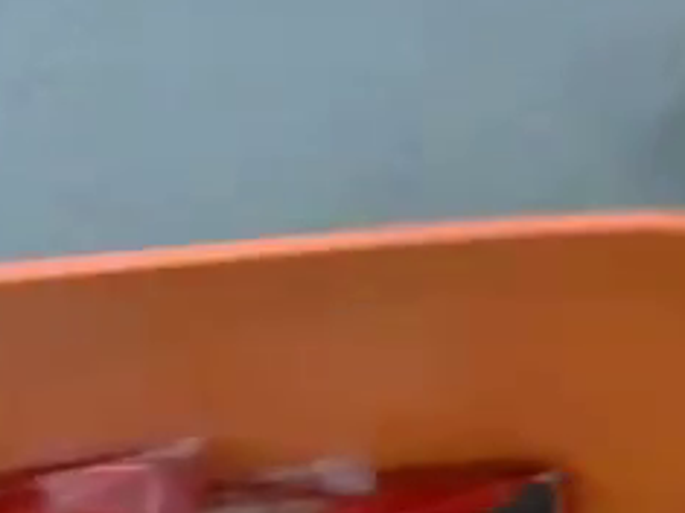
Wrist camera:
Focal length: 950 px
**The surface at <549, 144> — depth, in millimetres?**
Measured from the camera, the surface at <549, 144> is 1248 mm away.

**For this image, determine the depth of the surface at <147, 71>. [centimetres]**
The surface at <147, 71> sits 128.3 cm from the camera.

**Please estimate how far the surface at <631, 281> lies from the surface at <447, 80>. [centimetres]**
The vector from the surface at <631, 281> to the surface at <447, 80> has a length of 115.9 cm.

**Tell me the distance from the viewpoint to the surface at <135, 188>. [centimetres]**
The camera is separated from the surface at <135, 188> by 121.5 cm.

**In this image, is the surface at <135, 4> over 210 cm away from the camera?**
no

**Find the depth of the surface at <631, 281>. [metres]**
The distance from the camera to the surface at <631, 281> is 0.155 m.

